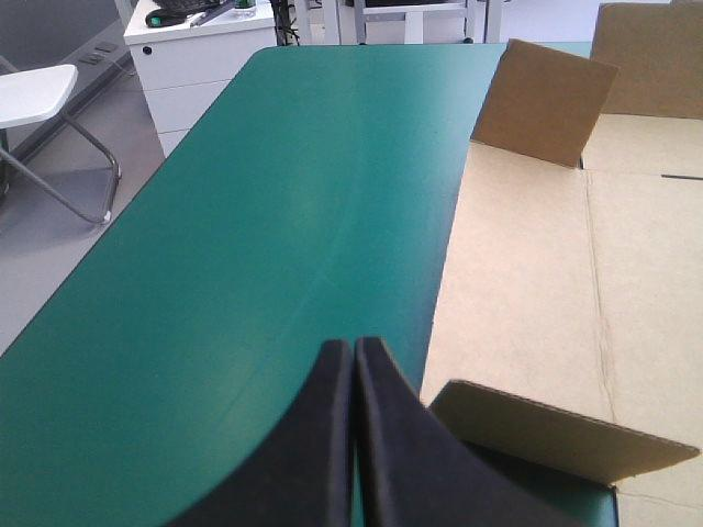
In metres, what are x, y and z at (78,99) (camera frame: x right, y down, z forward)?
(-1.204, -0.617, 2.459)

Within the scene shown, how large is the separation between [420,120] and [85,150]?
198.0 cm

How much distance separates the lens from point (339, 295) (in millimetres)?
370

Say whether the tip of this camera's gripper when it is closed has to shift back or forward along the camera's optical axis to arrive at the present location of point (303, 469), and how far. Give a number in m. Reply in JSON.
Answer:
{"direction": "back", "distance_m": 0.049}

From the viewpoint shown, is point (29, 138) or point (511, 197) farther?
point (29, 138)

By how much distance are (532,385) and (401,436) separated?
0.253 m

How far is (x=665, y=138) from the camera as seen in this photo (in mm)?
485

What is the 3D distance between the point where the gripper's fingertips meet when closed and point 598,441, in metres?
0.158

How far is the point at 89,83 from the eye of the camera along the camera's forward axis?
2.517m

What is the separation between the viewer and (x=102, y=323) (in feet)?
1.211

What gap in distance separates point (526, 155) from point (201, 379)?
322mm

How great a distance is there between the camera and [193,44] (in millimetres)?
1446

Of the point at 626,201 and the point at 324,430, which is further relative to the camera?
the point at 626,201

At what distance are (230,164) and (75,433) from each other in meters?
0.275

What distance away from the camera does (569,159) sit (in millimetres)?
455

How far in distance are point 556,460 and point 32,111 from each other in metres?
1.634

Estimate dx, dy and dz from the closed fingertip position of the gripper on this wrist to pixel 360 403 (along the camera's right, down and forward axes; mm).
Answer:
(1, -2, -25)

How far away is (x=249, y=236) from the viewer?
42.6cm

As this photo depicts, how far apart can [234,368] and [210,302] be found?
0.204 feet

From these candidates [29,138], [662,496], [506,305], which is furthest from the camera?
[29,138]

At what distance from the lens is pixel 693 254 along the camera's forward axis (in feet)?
1.237

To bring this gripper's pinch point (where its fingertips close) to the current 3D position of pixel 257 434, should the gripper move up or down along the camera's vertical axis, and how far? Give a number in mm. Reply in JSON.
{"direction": "down", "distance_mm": 76}

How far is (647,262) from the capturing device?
37.4 cm

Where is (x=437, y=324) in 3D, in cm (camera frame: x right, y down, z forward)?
(5.7, 5.5, 34.2)

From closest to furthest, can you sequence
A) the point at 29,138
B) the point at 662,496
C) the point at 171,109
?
1. the point at 662,496
2. the point at 171,109
3. the point at 29,138

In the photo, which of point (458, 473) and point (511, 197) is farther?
point (511, 197)

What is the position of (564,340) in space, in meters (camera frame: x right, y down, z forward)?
(0.130, 0.063, 0.328)
